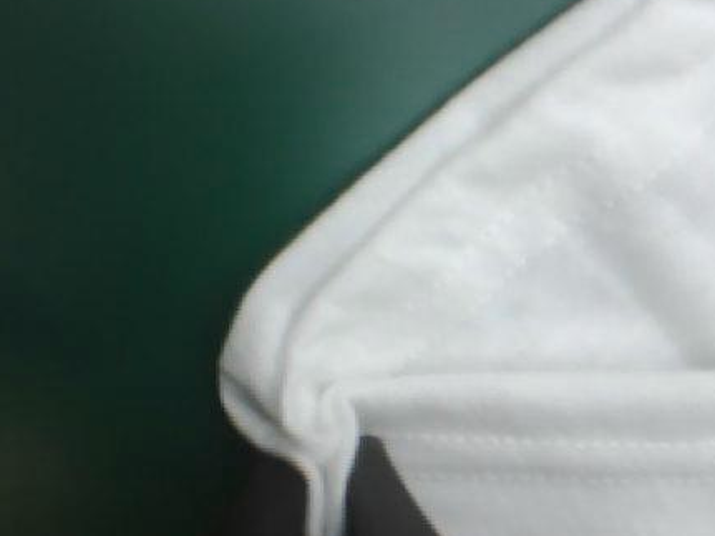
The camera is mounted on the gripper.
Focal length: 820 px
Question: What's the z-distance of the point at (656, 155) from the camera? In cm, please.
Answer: approximately 12 cm

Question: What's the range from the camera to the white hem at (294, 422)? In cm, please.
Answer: approximately 11 cm

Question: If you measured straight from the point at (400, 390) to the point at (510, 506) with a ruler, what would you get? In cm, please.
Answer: approximately 3 cm

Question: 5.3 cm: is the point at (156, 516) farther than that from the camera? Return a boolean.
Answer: true

